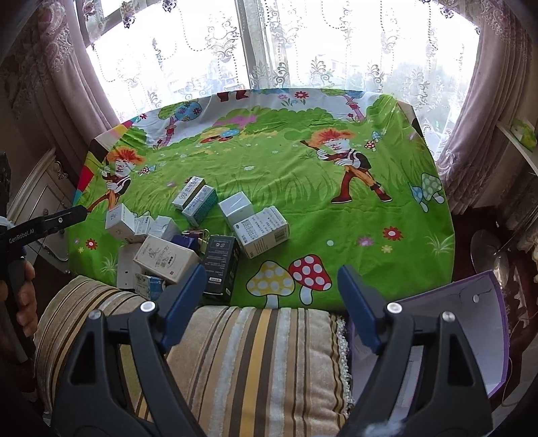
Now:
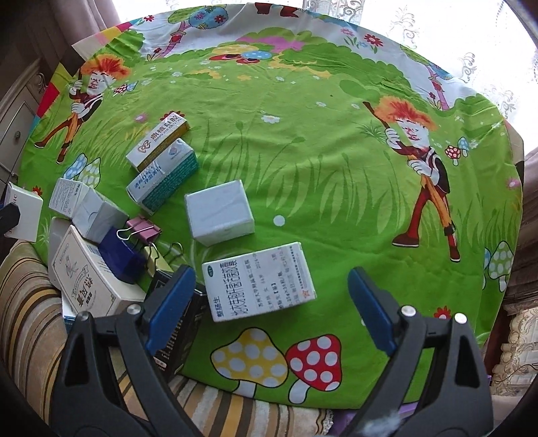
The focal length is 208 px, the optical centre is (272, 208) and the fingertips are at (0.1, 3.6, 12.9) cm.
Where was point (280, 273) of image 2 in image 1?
[268, 218]
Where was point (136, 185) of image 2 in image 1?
[188, 209]
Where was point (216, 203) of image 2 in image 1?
[234, 202]
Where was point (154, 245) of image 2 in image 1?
[203, 237]
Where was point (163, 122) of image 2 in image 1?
[190, 182]
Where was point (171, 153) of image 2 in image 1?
[203, 191]
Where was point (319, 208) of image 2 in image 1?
[285, 199]
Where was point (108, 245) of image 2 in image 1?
[175, 241]
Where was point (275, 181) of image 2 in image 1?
[259, 194]
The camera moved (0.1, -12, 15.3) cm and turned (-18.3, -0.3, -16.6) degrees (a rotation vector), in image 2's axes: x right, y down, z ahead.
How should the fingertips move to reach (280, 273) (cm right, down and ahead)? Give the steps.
In image 1: (268, 218)
Lens distortion: small
Corrected for the turn = (268, 218) rotated by (18.3, 0.3, 16.6) degrees = (276, 150)
Parallax in y = 150 - 273 = -123 px
Pixels from centre = 150 - 208 = -58 px
Depth = (focal length × move down - pixels from centre × move ahead) / parallax = (208 × (-12) - (-58) × 15.3) / (-123) = (-2496 - (-887.4)) / (-123) = -1608.6 / (-123) = 13.1 cm
Right of the camera = (x - centre x) × depth / focal length = (280 - 272) × 13.1 / 208 = 0.5 cm
Down from the camera = (y - centre y) × depth / focal length = (273 - 208) × 13.1 / 208 = 4.1 cm
Offset = (right, down, depth) - fingertips = (0.5, 4.1, 13.1) - (0.1, 3.6, 12.9) = (0.4, 0.5, 0.2) cm
If I closed now, would that point be between the fingertips? yes
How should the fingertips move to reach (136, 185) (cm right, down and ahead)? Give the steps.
In image 1: (188, 209)
Lens distortion: significant, but it mostly cancels in the depth
Corrected for the turn = (188, 209) rotated by (18.3, 0.3, 16.6) degrees = (197, 115)
Parallax in y = 115 - 185 = -70 px
Pixels from centre = 115 - 208 = -93 px
Depth = (focal length × move down - pixels from centre × move ahead) / parallax = (208 × (-12) - (-93) × 15.3) / (-70) = (-2496 - (-1422.9)) / (-70) = -1073.1 / (-70) = 15.3 cm
Right of the camera ≈ -12.0 cm
Down from the camera ≈ -2.1 cm
Offset = (right, down, depth) - fingertips = (-12.0, -2.1, 15.3) - (0.1, 3.6, 12.9) = (-12.1, -5.7, 2.4) cm
If I closed now, would that point be between the fingertips? no
